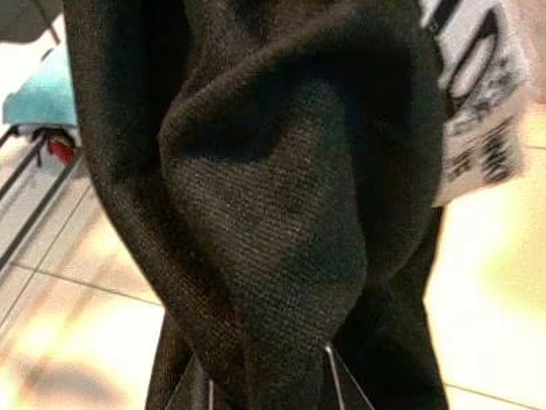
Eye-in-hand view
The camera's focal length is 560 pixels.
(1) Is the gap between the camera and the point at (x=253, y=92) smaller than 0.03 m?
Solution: no
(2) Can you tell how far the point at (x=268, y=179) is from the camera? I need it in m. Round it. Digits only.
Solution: 0.06
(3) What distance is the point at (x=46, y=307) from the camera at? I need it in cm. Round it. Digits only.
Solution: 99
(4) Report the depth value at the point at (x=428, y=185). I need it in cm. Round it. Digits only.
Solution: 8
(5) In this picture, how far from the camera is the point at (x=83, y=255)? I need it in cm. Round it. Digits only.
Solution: 106
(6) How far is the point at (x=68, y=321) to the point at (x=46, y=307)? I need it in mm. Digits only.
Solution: 59
